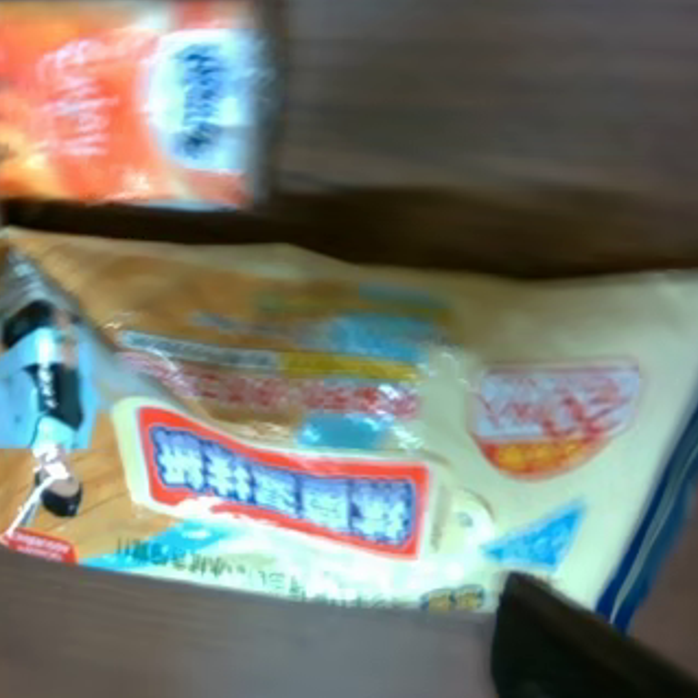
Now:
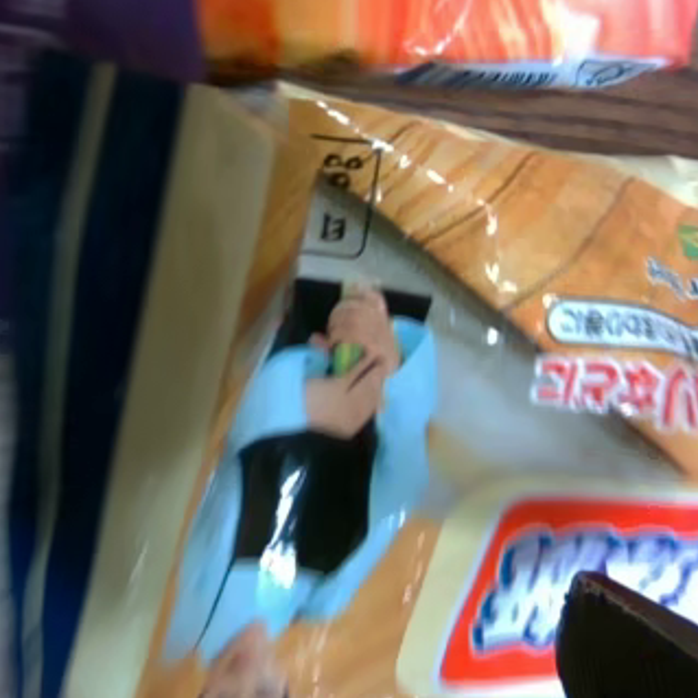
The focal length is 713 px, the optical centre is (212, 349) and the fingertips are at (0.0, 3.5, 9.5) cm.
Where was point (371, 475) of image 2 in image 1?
[79, 388]
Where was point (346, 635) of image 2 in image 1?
[96, 459]
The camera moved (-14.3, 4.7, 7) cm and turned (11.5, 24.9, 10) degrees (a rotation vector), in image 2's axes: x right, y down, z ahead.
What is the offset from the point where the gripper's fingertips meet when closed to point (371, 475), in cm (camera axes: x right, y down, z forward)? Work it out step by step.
Match in image 1: (79, 388)
Lens distortion: small
With the camera's turn undone = (79, 388) rotated by (-11.5, -24.9, -10) degrees = (-283, 622)
Parallax in x = -283 − 371 = -654 px
Pixels from centre = -283 − 212 = -495 px
Depth = (focal length × move right − pixels from centre × move ahead) ÷ parallax = (713 × (-14.3) − (-495) × 7) ÷ (-654) = (-10195.9 − (-3465)) ÷ (-654) = -6730.9 ÷ (-654) = 10.3 cm
Right of the camera = (x − centre x) × depth ÷ focal length = (371 − 212) × 10.3 ÷ 713 = 2.3 cm
Down from the camera = (y − centre y) × depth ÷ focal length = (475 − 349) × 10.3 ÷ 713 = 1.8 cm
Offset = (right, down, depth) − fingertips = (2.3, 1.8, 10.3) − (0.0, 3.5, 9.5) = (2.3, -1.7, 0.8) cm
If I closed now, would that point be between the fingertips? maybe
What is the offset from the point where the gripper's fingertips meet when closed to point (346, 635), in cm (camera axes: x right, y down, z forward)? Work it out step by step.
Match in image 1: (96, 459)
Lens distortion: small
With the camera's turn undone = (96, 459) rotated by (-11.5, -24.9, -10) degrees = (-248, 707)
Parallax in x = -248 − 346 = -594 px
Pixels from centre = -248 − 212 = -460 px
Depth = (focal length × move right − pixels from centre × move ahead) ÷ parallax = (713 × (-14.3) − (-460) × 7) ÷ (-594) = (-10195.9 − (-3220)) ÷ (-594) = -6975.9 ÷ (-594) = 11.7 cm
Right of the camera = (x − centre x) × depth ÷ focal length = (346 − 212) × 11.7 ÷ 713 = 2.2 cm
Down from the camera = (y − centre y) × depth ÷ focal length = (635 − 349) × 11.7 ÷ 713 = 4.7 cm
Offset = (right, down, depth) − fingertips = (2.2, 4.7, 11.7) − (0.0, 3.5, 9.5) = (2.2, 1.2, 2.2) cm
If I closed now, would that point be between the fingertips? no
